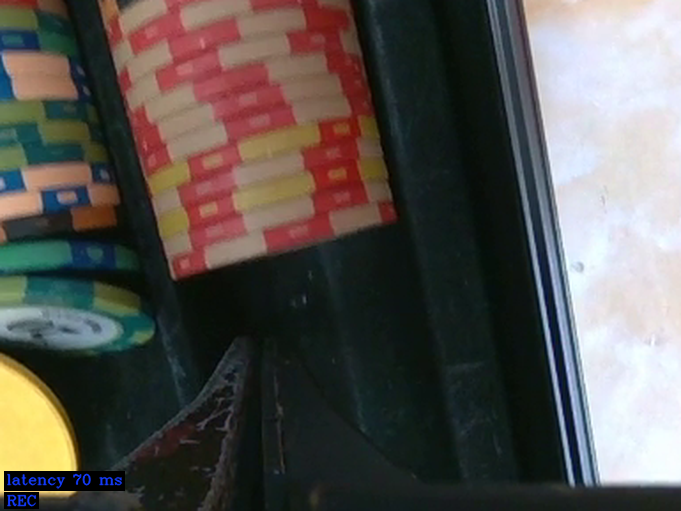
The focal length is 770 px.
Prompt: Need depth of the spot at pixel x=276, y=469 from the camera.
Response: About 83 millimeters from the camera.

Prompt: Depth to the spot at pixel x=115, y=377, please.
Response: It's roughly 152 millimeters from the lens.

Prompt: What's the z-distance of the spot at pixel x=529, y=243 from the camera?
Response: Roughly 113 millimeters.

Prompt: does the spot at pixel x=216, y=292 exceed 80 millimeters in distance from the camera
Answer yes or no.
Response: yes

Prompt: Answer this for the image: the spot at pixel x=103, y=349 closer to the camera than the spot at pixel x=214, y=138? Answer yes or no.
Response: no

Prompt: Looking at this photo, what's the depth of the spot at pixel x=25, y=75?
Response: It's 109 millimeters away.

